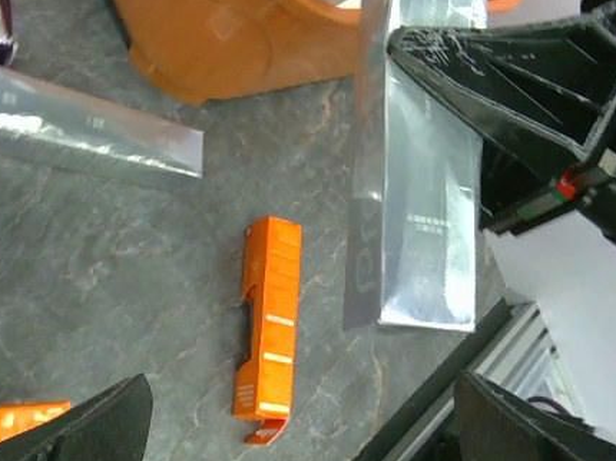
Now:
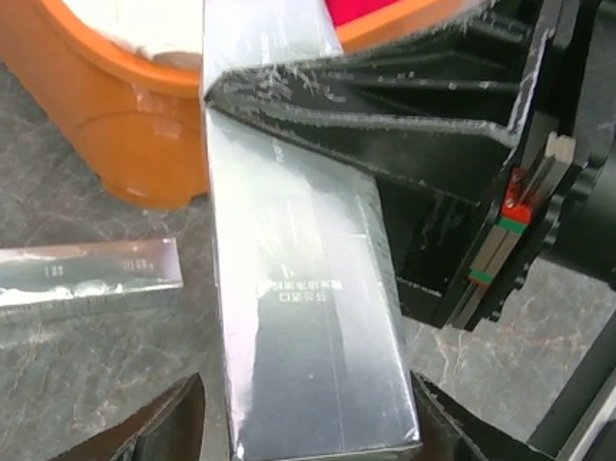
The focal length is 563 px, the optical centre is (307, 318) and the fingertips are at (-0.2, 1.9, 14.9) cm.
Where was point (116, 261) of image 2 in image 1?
[152, 134]
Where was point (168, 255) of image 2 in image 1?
[194, 145]
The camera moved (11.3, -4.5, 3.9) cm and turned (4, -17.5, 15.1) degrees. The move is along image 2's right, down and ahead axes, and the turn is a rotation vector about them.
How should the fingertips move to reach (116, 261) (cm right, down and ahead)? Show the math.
In image 1: (152, 134)
Lens distortion: small
Corrected for the turn = (152, 134) rotated by (-4, 17.5, -15.1) degrees = (292, 205)
Disparity in x = 292 - 116 = 176 px
Pixels from centre = 292 - 307 = -15 px
Depth = (focal length · move right - pixels from centre · move ahead) / disparity = (563 · 11.3 - (-15) · 3.9) / 176 = (6361.9 - (-58.5)) / 176 = 6420.4 / 176 = 36.5 cm
Right of the camera = (x - centre x) · depth / focal length = (116 - 307) · 36.5 / 563 = -12.4 cm
Down from the camera = (y - centre y) · depth / focal length = (261 - 318) · 36.5 / 563 = -3.7 cm
From the fingertips = (right, down, depth) - fingertips = (-12.4, -3.7, 36.5) - (-0.2, 1.9, 14.9) = (-12.2, -5.6, 21.6) cm
Between the fingers? no
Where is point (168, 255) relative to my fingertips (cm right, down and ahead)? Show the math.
In image 1: (194, 145)
Lens distortion: small
Corrected for the turn = (194, 145) rotated by (-4, 17.5, -15.1) degrees = (332, 202)
Disparity in x = 332 - 168 = 164 px
Pixels from centre = 332 - 307 = 25 px
Depth = (focal length · move right - pixels from centre · move ahead) / disparity = (563 · 11.3 - 25 · 3.9) / 164 = (6361.9 - 97.5) / 164 = 6264.4 / 164 = 38.2 cm
Right of the camera = (x - centre x) · depth / focal length = (168 - 307) · 38.2 / 563 = -9.4 cm
Down from the camera = (y - centre y) · depth / focal length = (255 - 318) · 38.2 / 563 = -4.3 cm
From the fingertips = (right, down, depth) - fingertips = (-9.4, -4.3, 38.2) - (-0.2, 1.9, 14.9) = (-9.2, -6.2, 23.3) cm
Between the fingers? no
